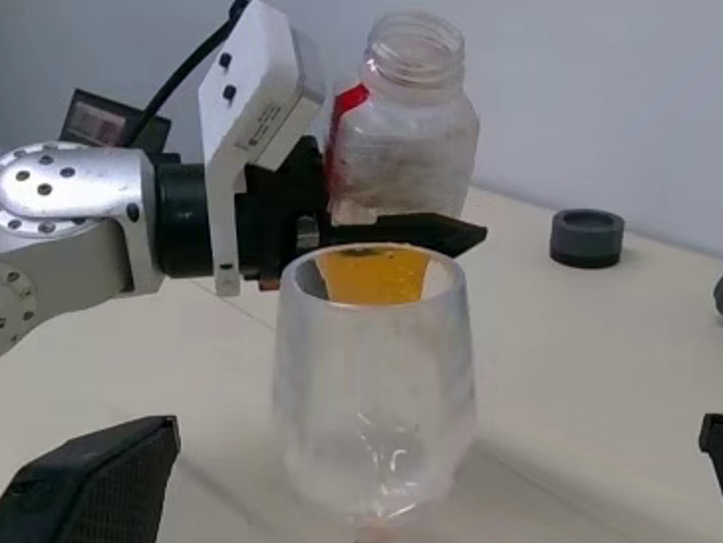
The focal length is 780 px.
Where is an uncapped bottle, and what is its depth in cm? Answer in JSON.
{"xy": [410, 126], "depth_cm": 29.4}
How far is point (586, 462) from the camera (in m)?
0.427
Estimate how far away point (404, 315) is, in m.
0.215
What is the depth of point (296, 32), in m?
0.271
